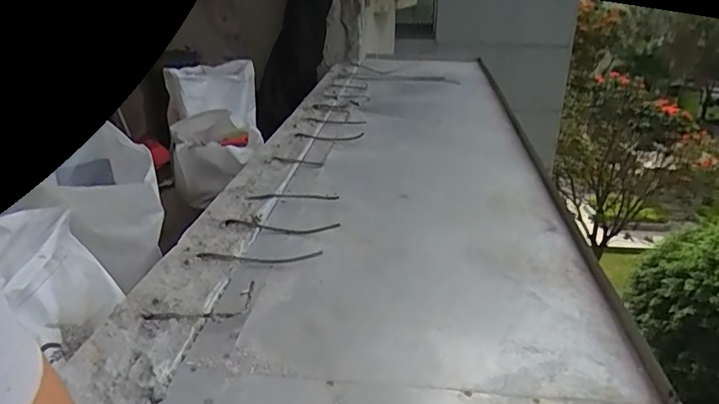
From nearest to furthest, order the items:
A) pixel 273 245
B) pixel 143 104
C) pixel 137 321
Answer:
pixel 137 321 → pixel 273 245 → pixel 143 104

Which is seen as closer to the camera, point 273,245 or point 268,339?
point 268,339

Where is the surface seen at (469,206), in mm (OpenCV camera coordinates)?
(260, 10, 1216)

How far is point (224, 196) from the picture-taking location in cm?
106.5

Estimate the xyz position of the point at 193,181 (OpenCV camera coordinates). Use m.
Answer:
(-0.439, -0.054, 1.366)

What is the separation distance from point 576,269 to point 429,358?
1.142 feet

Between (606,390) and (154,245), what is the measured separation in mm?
756

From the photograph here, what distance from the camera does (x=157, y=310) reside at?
732 mm

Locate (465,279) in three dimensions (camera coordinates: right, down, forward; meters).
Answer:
(0.168, 0.123, 0.817)

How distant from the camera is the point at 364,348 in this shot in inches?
26.66

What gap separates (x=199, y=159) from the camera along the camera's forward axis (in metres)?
1.340

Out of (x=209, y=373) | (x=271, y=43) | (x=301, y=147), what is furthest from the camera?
(x=271, y=43)

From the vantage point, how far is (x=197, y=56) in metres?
2.215

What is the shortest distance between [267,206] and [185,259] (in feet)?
0.728

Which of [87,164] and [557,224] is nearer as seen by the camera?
[557,224]

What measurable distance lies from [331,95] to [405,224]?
0.878 meters

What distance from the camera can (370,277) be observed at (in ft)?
2.627

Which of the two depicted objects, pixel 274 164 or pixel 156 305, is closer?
pixel 156 305

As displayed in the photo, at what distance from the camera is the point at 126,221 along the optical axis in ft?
2.961

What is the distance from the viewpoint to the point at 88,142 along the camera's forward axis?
3.593ft

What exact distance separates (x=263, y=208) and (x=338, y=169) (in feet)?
0.915

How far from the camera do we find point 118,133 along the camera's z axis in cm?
106.3

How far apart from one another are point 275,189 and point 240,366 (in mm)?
515
